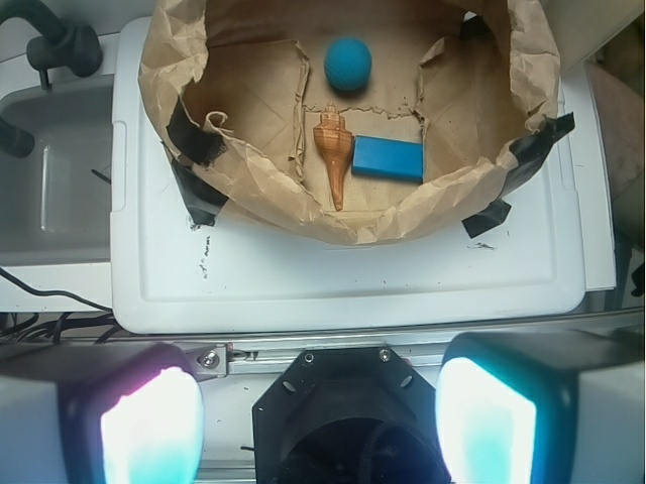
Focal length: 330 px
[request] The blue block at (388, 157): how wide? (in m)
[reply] 0.032 m
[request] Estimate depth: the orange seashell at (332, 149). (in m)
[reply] 0.272 m
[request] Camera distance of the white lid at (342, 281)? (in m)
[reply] 0.284 m
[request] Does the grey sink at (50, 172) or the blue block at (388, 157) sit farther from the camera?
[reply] The grey sink
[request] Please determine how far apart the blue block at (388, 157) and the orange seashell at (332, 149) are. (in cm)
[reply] 4.8 cm
